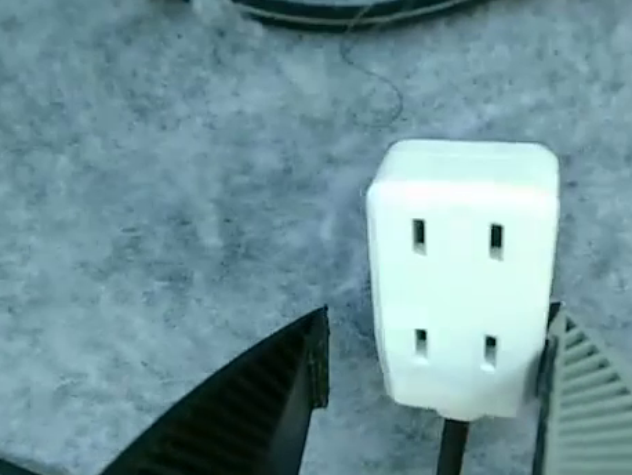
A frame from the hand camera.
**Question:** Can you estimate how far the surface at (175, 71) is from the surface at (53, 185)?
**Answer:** 3.4 cm.

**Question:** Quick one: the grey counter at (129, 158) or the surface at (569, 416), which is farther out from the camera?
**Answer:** The grey counter at (129, 158).

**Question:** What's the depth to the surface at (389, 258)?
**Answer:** 10.1 cm.

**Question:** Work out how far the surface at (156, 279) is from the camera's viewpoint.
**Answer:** 12.6 cm.

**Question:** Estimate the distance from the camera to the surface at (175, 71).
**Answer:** 10.3 cm.

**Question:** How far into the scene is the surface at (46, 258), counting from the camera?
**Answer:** 12.6 cm.

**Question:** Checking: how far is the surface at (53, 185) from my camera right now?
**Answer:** 11.8 cm.

